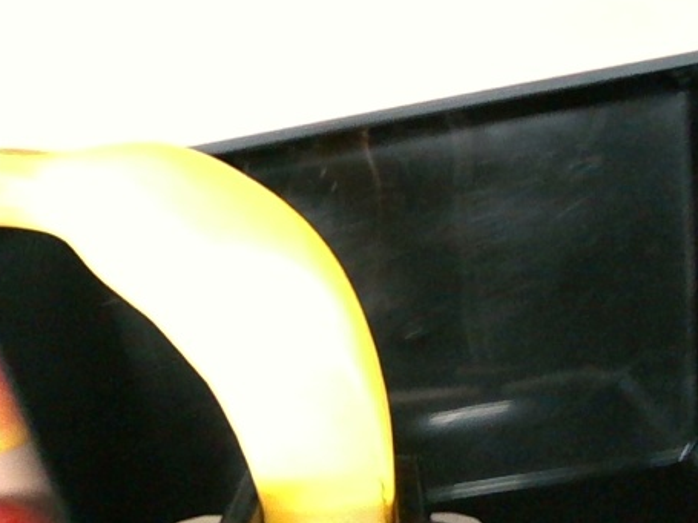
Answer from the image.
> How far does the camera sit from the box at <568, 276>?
Roughly 310 mm.
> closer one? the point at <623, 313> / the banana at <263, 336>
The banana at <263, 336>.
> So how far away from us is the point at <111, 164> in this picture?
Roughly 112 mm.
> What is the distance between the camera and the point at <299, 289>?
Roughly 109 mm.
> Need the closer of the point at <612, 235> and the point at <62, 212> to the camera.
The point at <62, 212>.
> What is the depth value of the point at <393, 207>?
Roughly 302 mm.
